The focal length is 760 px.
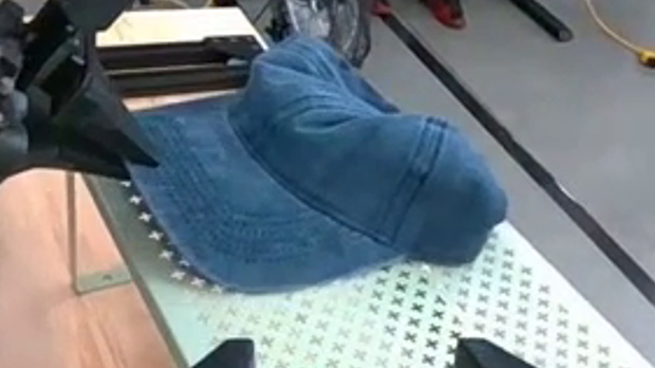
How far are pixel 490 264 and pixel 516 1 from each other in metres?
3.23

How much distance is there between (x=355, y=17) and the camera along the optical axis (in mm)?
2465

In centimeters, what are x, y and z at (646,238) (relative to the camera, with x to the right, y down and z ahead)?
(94.4, 16.6, 227.2)

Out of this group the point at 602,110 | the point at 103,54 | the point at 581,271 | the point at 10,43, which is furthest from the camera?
the point at 602,110

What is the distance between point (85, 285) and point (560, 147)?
7.400ft

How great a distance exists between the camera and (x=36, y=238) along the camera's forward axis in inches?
23.65

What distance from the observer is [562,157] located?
2546mm

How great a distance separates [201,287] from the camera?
1.273 feet

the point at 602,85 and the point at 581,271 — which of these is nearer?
the point at 581,271

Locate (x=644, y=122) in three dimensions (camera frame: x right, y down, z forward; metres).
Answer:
(1.161, -0.222, 2.845)

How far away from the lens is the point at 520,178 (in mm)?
2393

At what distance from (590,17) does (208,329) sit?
3.50 meters

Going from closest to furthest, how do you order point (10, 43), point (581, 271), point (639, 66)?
1. point (10, 43)
2. point (581, 271)
3. point (639, 66)

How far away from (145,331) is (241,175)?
192mm

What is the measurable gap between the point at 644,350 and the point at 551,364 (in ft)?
5.46

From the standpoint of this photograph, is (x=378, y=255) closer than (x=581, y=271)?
Yes

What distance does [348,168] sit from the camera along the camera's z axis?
1.370ft

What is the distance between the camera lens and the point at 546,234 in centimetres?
219.4

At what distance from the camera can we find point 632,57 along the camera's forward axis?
327.3 cm

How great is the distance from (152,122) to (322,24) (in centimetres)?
195.8

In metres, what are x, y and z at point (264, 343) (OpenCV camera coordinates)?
(-0.031, 0.079, 0.367)

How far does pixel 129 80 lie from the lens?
0.79 meters

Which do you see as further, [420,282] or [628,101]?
[628,101]
